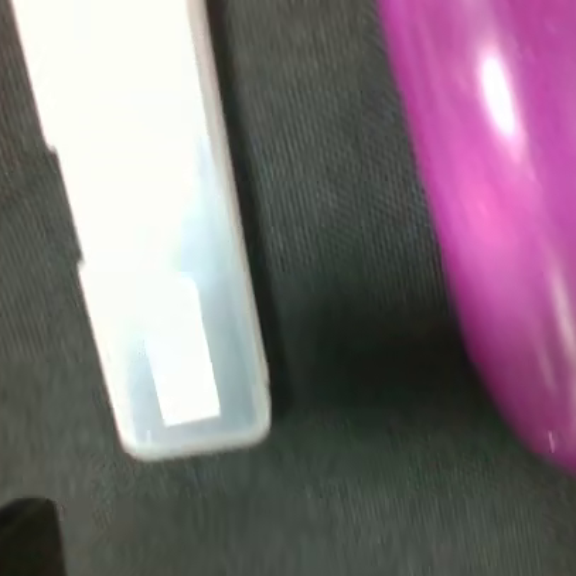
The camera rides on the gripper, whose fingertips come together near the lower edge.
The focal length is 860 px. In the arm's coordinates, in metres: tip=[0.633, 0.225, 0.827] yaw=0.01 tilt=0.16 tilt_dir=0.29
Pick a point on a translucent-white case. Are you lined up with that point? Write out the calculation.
Translucent-white case: pixel (122, 70)
Spot straight below the gripper: (328, 343)
Offset right in the picture ≈ -0.040 m
Offset up in the picture ≈ 0.062 m
Picture right, in the arm's axes = (cos(yaw), sin(yaw)) = (cos(0.01), sin(0.01)) = (1.000, 0.010)
Picture up, in the arm's axes = (-sin(yaw), cos(yaw)) = (-0.010, 1.000)
Move = offset right * picture right + offset up * picture up = -0.040 * (1.000, 0.010) + 0.062 * (-0.010, 1.000) = (-0.041, 0.062) m
Target = tip + move = (0.633, 0.225) + (-0.041, 0.062) = (0.592, 0.287) m
Length of the move = sqrt((-0.041)^2 + 0.062^2) = 0.074 m
Lined up (within 0.02 m)? 0.074 >= 0.02, so no
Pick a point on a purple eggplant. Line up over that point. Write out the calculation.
Purple eggplant: pixel (539, 133)
Spot straight below the gripper: (328, 343)
Offset right in the picture ≈ 0.034 m
Offset up in the picture ≈ 0.053 m
Picture right, in the arm's axes = (cos(yaw), sin(yaw)) = (cos(0.01), sin(0.01)) = (1.000, 0.010)
Picture up, in the arm's axes = (-sin(yaw), cos(yaw)) = (-0.010, 1.000)
Move = offset right * picture right + offset up * picture up = 0.034 * (1.000, 0.010) + 0.053 * (-0.010, 1.000) = (0.033, 0.053) m
Target = tip + move = (0.633, 0.225) + (0.033, 0.053) = (0.666, 0.278) m
Length of the move = sqrt(0.033^2 + 0.053^2) = 0.062 m
Lined up already (within 0.02 m)? 0.062 >= 0.02, so no
